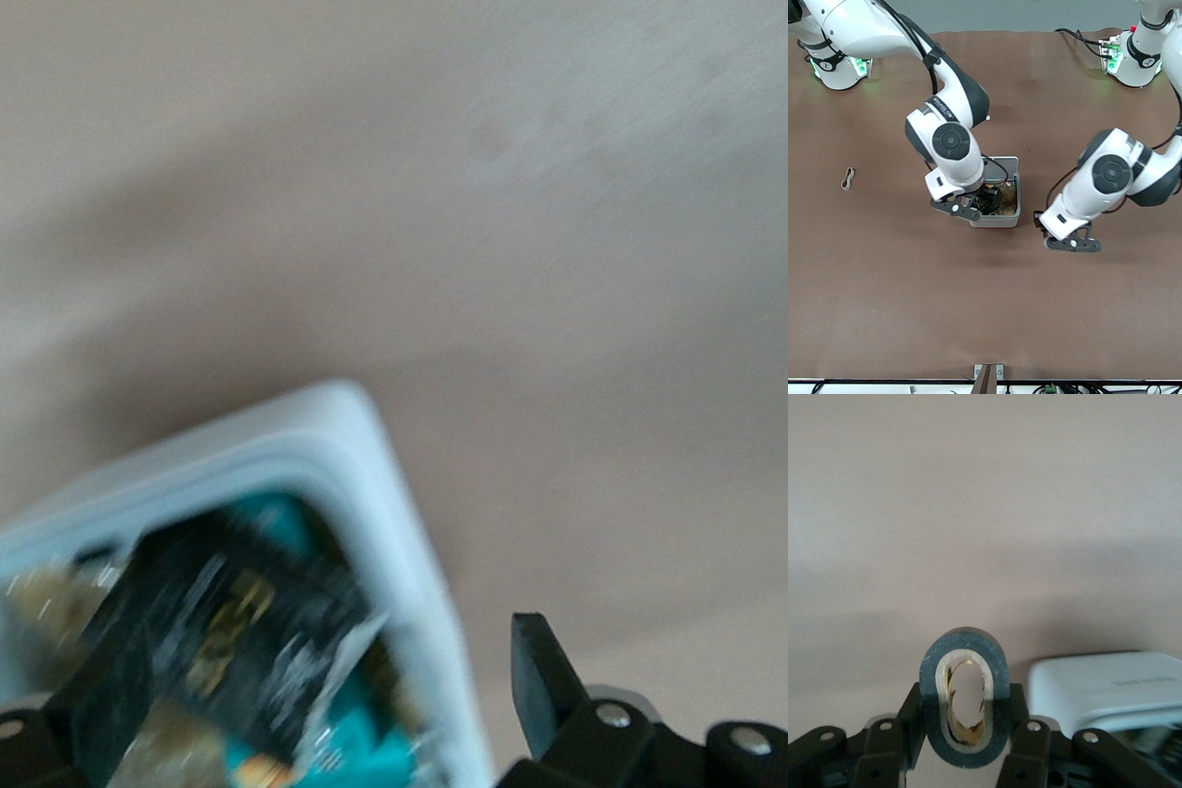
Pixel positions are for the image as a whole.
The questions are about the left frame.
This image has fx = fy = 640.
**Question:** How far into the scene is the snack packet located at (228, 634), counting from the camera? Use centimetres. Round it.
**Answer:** 17 centimetres from the camera.

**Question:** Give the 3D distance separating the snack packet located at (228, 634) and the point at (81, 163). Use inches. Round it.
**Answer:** About 8 inches.

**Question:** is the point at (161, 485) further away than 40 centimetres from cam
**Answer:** no

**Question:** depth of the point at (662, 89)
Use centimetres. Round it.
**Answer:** Roughly 25 centimetres.

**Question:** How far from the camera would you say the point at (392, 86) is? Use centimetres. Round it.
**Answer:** It's 25 centimetres away.

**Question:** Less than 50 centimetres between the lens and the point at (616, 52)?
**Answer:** yes

